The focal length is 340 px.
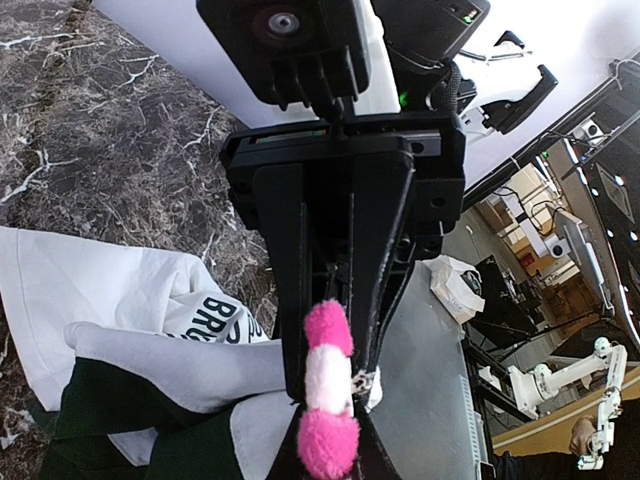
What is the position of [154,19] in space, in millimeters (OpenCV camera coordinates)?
(-350, -477, 588)

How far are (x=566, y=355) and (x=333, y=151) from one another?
316.4 cm

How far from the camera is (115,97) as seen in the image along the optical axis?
426mm

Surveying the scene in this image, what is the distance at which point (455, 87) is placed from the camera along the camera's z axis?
22.1 centimetres

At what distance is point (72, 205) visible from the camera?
29.6 cm

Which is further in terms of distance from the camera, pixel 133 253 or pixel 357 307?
pixel 133 253

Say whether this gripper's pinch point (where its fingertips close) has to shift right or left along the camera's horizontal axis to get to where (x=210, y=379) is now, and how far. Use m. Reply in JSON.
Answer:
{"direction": "left", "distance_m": 0.042}

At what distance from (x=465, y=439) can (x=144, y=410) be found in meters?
0.67

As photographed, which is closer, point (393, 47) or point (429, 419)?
point (393, 47)

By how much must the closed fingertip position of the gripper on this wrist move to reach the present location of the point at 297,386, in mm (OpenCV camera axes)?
(-8, -10, 4)

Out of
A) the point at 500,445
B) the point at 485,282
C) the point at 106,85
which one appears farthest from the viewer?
the point at 485,282

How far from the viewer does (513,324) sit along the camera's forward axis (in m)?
3.15

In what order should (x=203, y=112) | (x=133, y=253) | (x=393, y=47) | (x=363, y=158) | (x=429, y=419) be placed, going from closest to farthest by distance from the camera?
(x=363, y=158)
(x=393, y=47)
(x=133, y=253)
(x=429, y=419)
(x=203, y=112)

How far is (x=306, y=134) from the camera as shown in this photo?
5.29 inches

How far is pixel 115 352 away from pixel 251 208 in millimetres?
89

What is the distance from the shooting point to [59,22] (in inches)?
15.85

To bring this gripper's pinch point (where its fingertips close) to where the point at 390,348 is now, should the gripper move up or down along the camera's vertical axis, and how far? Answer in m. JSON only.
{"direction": "down", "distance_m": 0.136}

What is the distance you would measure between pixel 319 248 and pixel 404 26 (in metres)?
0.12

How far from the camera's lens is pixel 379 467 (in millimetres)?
62

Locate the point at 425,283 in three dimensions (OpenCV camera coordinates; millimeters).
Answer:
(282, 115, 840)

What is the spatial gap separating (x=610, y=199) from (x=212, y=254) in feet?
20.11

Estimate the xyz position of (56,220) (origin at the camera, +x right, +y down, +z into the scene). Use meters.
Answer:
(-0.256, -0.018, 0.274)

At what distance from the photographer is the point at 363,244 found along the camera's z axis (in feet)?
0.35

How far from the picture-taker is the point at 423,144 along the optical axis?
0.13m

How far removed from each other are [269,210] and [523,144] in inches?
30.69

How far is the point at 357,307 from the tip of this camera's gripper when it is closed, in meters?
0.04

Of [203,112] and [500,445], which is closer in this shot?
[203,112]
